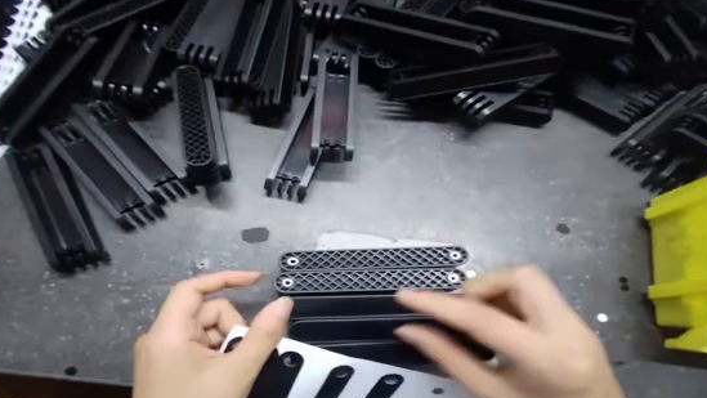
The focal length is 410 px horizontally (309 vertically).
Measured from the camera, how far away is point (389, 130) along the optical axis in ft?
1.272

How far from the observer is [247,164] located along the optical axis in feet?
1.163

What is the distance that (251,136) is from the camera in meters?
0.370

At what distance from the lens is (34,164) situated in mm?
325

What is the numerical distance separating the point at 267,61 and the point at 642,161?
13.74 inches

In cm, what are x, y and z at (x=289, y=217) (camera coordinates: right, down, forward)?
(-5.2, 2.1, 33.1)

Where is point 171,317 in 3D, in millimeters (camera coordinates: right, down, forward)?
(-101, 85, 211)

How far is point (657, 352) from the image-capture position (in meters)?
0.305

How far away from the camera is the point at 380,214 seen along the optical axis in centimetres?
34.2

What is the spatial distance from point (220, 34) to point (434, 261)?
0.980 feet

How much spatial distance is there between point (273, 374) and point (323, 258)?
104 millimetres

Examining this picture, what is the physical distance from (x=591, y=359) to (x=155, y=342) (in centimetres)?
21.3

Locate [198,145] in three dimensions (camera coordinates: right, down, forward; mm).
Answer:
(-109, -49, 296)

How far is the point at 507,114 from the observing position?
1.310 ft

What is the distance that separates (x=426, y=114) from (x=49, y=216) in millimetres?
334

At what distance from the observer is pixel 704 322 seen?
269 millimetres

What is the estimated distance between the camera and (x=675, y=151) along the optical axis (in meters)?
0.391
